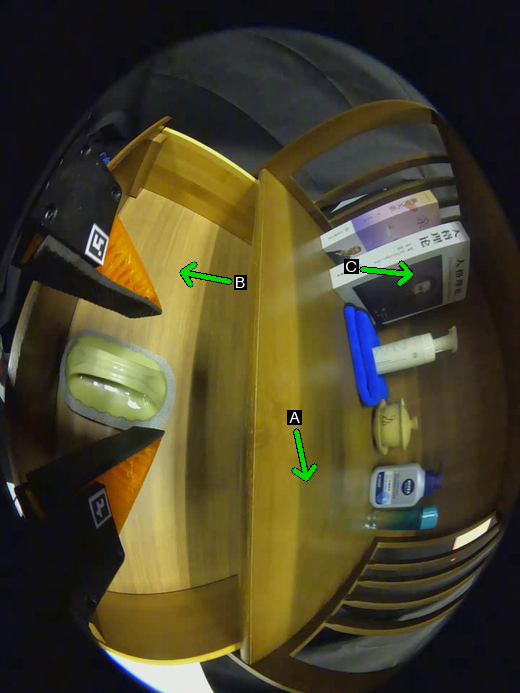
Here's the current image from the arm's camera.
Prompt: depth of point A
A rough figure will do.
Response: 155 millimetres

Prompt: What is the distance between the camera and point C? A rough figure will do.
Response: 241 millimetres

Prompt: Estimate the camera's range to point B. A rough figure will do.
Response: 254 millimetres

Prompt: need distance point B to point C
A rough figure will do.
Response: 330 millimetres

